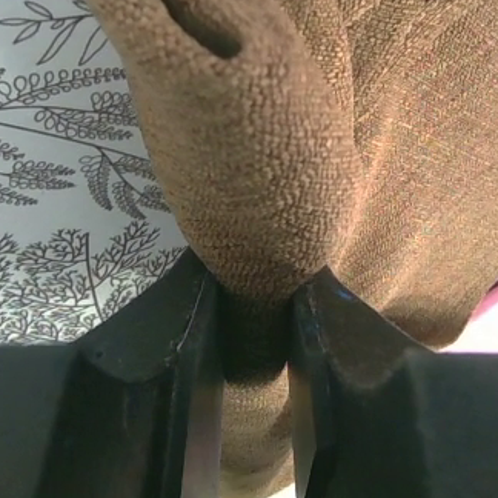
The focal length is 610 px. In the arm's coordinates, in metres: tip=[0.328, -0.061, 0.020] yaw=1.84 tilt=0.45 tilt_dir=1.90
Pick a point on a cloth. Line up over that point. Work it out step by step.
Cloth: at (401, 19)
Going straight down, the gripper lands at: (246, 223)
Gap right in the picture: about 0.035 m
Gap up in the picture: about 0.052 m
Picture right, in the arm's axes = (cos(yaw), sin(yaw)) = (cos(1.84), sin(1.84)) = (-0.266, 0.964)
Picture up, in the arm's axes = (-sin(yaw), cos(yaw)) = (-0.964, -0.266)
Move = gap right * picture right + gap up * picture up = 0.035 * (-0.266, 0.964) + 0.052 * (-0.964, -0.266) = (-0.059, 0.020) m
Target = tip + move = (0.328, -0.061) + (-0.059, 0.020) = (0.269, -0.041) m
Distance to move = sqrt((-0.059)^2 + 0.020^2) = 0.062 m
Lined up already (within 0.02 m)? 0.062 >= 0.02, so no
